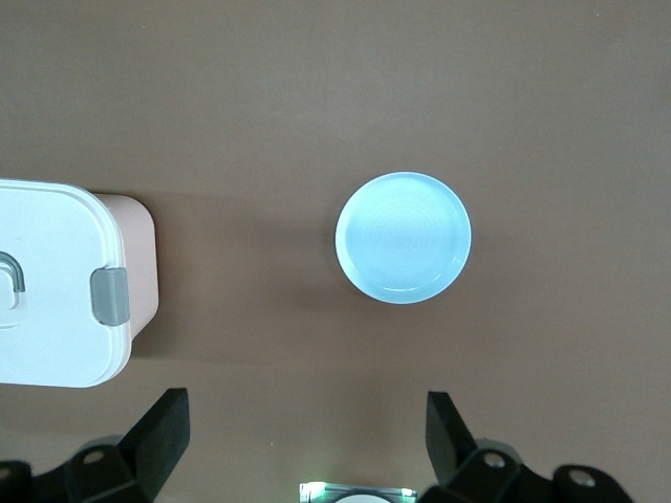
<question>How wide is the empty blue plate, so I know how far to open the claw?</question>
<answer>About 186mm across.</answer>
